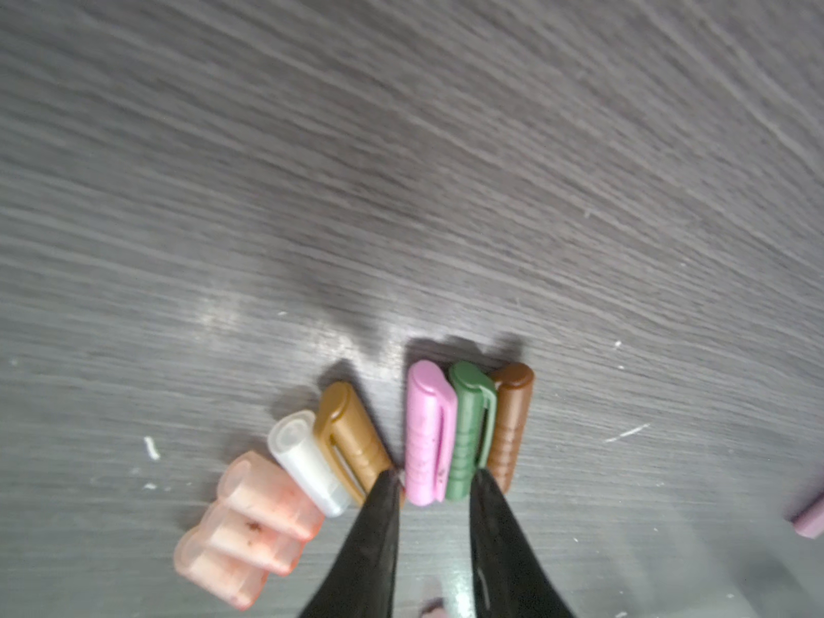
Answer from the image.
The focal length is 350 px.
Along the tool's pointing axis, how far past the tip is the pink cap at pixel (426, 433)? Answer in a sentence. Answer: The pink cap at pixel (426, 433) is 0.8 in ahead.
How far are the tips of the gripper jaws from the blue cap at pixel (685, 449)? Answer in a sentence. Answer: The camera can't see the blue cap from here.
